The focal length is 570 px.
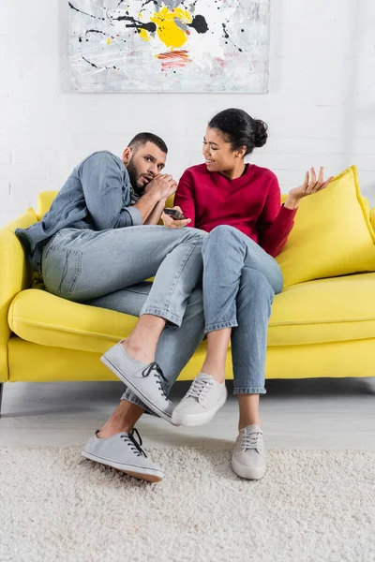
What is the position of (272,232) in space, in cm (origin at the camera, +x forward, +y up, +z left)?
(217, 18, -32)

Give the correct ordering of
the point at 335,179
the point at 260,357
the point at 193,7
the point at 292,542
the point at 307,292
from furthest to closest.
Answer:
the point at 193,7, the point at 335,179, the point at 307,292, the point at 260,357, the point at 292,542

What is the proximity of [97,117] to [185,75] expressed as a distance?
504 mm

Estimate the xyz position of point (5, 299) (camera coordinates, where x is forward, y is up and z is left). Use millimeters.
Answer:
(1785, -57, 567)

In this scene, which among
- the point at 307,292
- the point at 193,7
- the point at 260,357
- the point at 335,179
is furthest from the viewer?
the point at 193,7

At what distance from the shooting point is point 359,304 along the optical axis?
1893mm

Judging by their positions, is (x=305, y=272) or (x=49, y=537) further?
(x=305, y=272)

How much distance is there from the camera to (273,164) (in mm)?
3051

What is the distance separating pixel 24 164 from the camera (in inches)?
120

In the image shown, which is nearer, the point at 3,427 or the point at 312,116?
the point at 3,427

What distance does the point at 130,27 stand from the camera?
2893 mm

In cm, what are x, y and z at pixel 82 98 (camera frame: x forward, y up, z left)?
(297, 95, 54)

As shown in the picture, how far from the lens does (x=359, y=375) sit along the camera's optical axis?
6.41 ft

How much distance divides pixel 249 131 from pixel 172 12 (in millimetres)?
1097

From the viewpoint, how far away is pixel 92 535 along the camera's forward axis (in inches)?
48.3

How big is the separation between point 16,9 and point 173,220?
5.90ft

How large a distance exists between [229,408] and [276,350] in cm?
28

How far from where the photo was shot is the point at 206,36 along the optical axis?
290 centimetres

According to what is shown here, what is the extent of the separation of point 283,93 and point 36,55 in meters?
1.29

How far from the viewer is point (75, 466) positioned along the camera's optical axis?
1.55 m

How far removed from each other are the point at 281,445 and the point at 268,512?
0.41 m

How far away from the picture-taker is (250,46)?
9.56 feet

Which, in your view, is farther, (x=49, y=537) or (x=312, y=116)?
(x=312, y=116)
